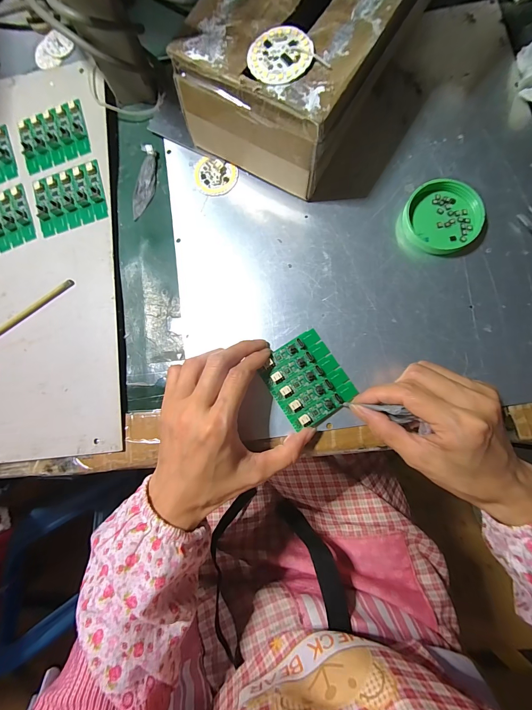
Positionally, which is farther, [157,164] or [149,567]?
[157,164]

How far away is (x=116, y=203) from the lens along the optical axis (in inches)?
11.78

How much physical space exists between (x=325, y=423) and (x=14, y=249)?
344 millimetres

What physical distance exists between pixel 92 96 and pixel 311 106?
9.65 inches

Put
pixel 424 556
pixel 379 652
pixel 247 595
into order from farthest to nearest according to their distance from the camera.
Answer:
pixel 424 556
pixel 247 595
pixel 379 652

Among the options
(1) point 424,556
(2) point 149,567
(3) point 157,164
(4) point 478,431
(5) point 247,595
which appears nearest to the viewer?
(4) point 478,431

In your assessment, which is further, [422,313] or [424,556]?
[424,556]

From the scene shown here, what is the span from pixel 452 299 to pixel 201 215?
0.804 ft

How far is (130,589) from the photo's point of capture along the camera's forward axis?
20.6cm

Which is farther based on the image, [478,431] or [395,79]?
[395,79]

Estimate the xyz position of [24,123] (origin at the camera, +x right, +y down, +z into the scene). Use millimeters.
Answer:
(-243, -233, 306)

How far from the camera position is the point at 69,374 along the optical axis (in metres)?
0.280

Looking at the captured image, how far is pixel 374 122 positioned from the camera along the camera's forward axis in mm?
292

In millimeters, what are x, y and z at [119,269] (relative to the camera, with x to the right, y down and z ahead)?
(-140, -82, 292)

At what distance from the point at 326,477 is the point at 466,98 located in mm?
424

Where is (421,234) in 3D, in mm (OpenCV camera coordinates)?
(140, -108, 274)

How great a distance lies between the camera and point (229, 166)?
298 millimetres

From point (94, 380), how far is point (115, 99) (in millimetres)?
290

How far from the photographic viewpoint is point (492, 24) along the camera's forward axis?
299 millimetres

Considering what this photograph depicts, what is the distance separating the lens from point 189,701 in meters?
0.302

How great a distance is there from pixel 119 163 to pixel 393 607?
1.817ft

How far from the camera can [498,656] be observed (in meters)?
0.864

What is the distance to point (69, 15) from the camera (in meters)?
0.241
